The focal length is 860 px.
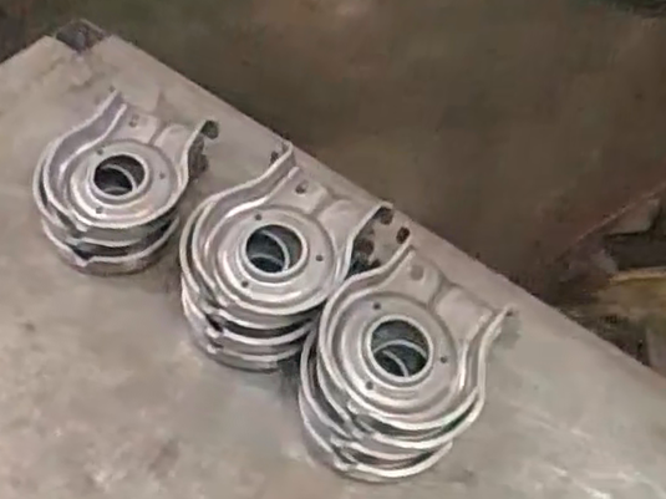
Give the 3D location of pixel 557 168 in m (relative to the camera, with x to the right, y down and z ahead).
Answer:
(0.447, -0.163, 1.773)

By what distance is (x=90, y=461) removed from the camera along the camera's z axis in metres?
0.54

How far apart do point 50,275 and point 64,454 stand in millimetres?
142

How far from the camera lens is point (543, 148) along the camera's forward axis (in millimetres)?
1805

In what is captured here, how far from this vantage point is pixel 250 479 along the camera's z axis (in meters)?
0.54

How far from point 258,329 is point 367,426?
0.313ft

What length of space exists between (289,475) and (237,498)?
0.04 metres

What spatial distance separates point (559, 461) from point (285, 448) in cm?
18.3

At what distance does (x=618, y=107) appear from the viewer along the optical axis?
1.77 meters

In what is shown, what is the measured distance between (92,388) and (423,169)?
1.44 metres

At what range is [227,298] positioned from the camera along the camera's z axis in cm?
54.7

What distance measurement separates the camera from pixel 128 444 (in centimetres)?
54.7

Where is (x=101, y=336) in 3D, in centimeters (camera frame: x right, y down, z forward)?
(-16.3, 6.1, 59.0)

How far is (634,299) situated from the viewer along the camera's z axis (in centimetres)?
134.4

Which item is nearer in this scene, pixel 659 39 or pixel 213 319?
pixel 213 319

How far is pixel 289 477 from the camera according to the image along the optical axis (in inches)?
21.64

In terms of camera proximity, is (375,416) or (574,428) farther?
(574,428)

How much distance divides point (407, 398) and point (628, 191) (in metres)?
1.26

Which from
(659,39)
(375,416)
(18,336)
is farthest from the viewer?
(659,39)

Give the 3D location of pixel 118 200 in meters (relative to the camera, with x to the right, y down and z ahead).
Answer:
(-0.159, -0.036, 0.622)

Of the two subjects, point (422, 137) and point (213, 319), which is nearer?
point (213, 319)

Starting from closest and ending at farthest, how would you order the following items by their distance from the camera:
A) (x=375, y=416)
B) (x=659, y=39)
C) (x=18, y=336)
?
1. (x=375, y=416)
2. (x=18, y=336)
3. (x=659, y=39)

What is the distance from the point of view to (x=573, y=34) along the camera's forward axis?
190.0cm
